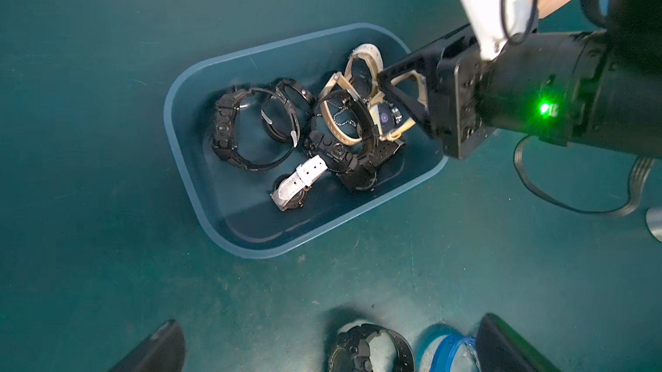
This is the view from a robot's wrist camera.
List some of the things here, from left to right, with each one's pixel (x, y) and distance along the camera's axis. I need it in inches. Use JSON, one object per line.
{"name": "black wristwatch", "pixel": [224, 144], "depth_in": 9.8}
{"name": "blue plastic bin", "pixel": [234, 206], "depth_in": 10.7}
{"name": "black wristwatch", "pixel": [278, 134], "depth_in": 11.5}
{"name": "white wristwatch", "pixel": [290, 193], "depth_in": 9.7}
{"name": "black wristwatch", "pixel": [356, 172], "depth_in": 11.8}

